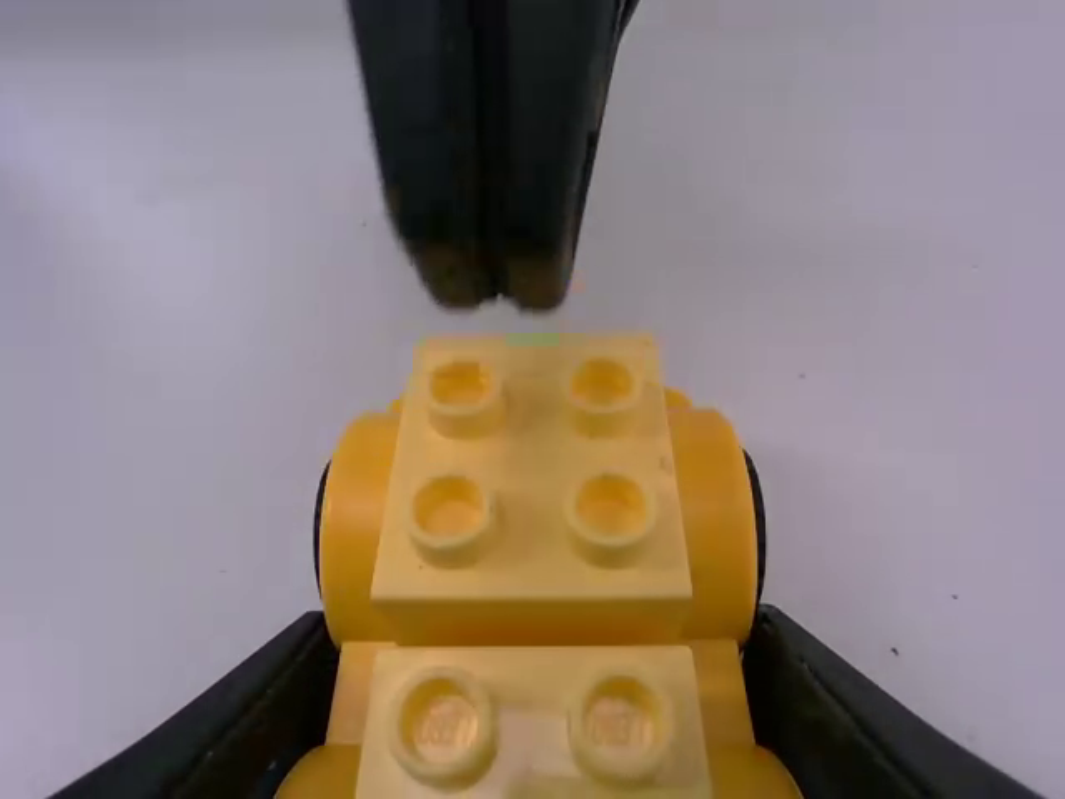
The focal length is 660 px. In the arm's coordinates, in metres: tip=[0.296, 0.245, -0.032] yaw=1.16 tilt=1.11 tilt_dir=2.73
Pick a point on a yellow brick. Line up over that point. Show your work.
Yellow brick: pixel (516, 723)
Spot straight below the gripper: (539, 646)
Offset right in the image ~ -0.001 m
Offset up in the image ~ -0.017 m
Image right, in the arm's axes = (cos(yaw), sin(yaw)) = (cos(1.16), sin(1.16)) = (0.399, 0.917)
Image up, in the arm's axes = (-sin(yaw), cos(yaw)) = (-0.917, 0.399)
Move = offset right * image right + offset up * image up = -0.001 * (0.399, 0.917) + (-0.017) * (-0.917, 0.399) = (0.015, -0.008) m
Goal = tip + move = (0.296, 0.245) + (0.015, -0.008) = (0.311, 0.237) m
Length of the move = sqrt(0.015**2 + (-0.008)**2) = 0.017 m
Lined up already (within 0.02 m)? 0.017 < 0.02, so yes
